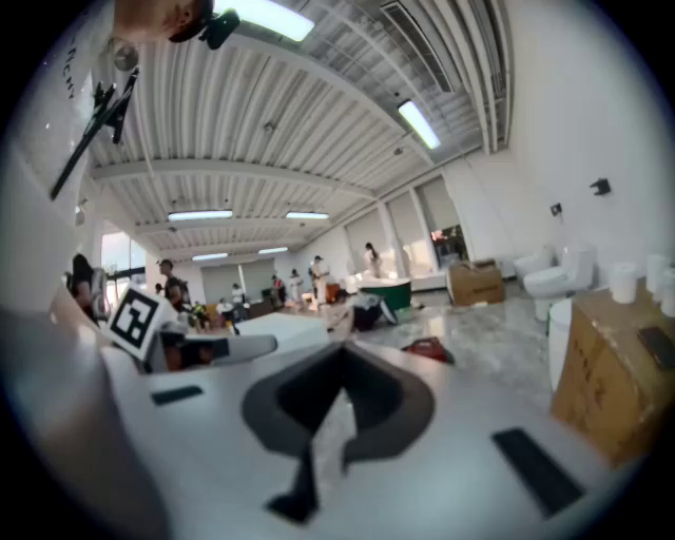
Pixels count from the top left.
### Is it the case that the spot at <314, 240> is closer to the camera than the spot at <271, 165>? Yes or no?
no

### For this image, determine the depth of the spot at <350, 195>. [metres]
4.03 metres

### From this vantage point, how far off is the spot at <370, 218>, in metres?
4.62 metres

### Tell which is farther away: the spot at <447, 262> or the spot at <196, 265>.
the spot at <196, 265>

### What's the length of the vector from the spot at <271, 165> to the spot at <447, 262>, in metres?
4.09 metres

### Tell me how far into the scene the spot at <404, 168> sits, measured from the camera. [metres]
3.18 metres

